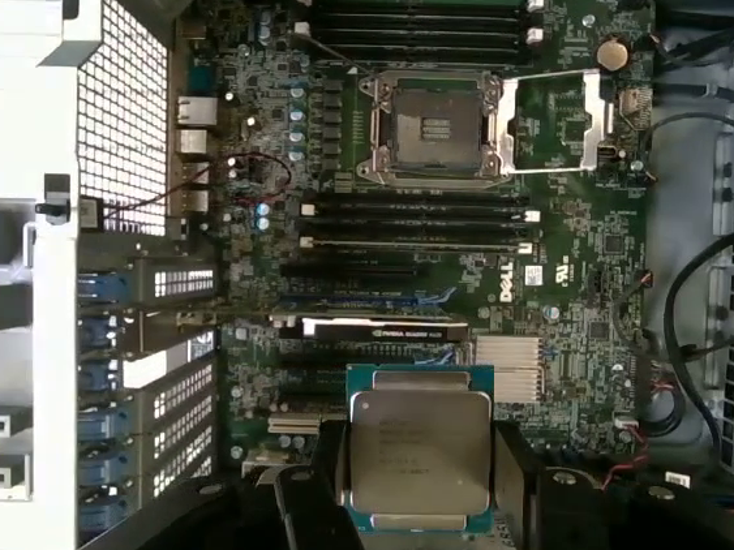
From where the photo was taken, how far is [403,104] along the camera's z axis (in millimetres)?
340

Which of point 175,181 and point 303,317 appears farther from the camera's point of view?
point 175,181

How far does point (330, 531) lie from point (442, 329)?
7.55 inches

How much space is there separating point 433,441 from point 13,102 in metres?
0.389

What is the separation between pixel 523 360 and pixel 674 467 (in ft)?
0.439

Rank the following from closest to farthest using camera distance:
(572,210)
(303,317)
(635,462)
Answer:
(303,317), (635,462), (572,210)

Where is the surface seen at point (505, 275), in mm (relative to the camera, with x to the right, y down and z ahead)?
(93, 1, 344)

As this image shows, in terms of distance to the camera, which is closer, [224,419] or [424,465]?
[424,465]

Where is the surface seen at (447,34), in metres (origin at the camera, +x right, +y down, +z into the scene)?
(0.053, -0.158, 0.339)

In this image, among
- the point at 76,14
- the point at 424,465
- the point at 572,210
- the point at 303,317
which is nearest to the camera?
the point at 424,465

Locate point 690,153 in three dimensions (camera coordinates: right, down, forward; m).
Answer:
(0.227, -0.086, 0.354)

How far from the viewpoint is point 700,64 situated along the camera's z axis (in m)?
0.351

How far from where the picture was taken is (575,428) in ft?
1.131

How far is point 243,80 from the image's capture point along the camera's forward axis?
345mm

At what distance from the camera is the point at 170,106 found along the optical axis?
31.2 centimetres

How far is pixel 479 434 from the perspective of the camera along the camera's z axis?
0.511ft

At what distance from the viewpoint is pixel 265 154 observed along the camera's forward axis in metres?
0.344

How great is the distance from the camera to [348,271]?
13.43 inches

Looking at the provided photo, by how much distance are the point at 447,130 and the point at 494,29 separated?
0.239ft

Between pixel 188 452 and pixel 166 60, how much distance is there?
0.760 feet

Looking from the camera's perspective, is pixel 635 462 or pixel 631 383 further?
pixel 631 383

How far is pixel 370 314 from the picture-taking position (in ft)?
0.915

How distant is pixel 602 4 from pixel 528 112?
0.087 m
